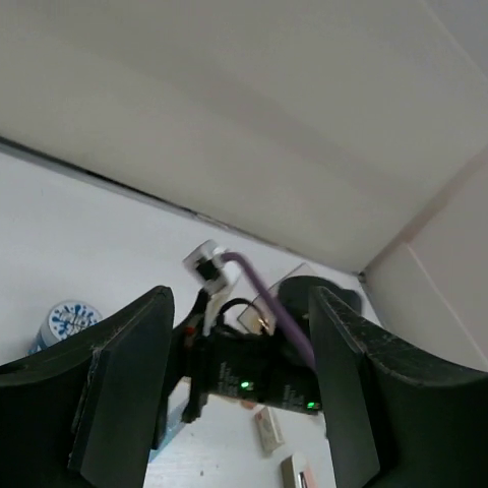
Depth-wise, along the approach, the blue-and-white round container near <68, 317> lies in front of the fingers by 5 in.
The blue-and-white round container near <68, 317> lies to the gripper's left.
